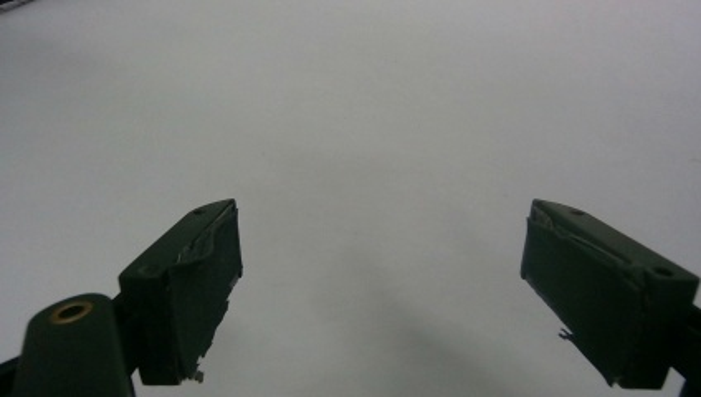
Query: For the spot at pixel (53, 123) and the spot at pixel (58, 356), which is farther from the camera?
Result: Between the spot at pixel (53, 123) and the spot at pixel (58, 356), the greater distance from the camera belongs to the spot at pixel (53, 123).
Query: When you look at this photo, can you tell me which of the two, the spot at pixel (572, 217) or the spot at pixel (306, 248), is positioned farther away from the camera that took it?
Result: When the spot at pixel (572, 217) and the spot at pixel (306, 248) are compared by camera distance, the farther is the spot at pixel (306, 248).
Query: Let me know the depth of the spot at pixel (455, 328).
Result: The picture puts the spot at pixel (455, 328) at a depth of 13.1 centimetres.
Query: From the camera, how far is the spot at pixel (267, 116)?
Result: Along the camera's viewing axis, the spot at pixel (267, 116) is 19.1 centimetres out.
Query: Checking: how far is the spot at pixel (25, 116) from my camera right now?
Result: The spot at pixel (25, 116) appears at a camera distance of 18.2 centimetres.
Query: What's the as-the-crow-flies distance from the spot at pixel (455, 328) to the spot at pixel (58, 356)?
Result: The distance of the spot at pixel (455, 328) from the spot at pixel (58, 356) is about 11.6 centimetres.
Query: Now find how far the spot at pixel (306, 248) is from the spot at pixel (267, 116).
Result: The spot at pixel (306, 248) lies at a distance from the spot at pixel (267, 116) of about 8.2 centimetres.
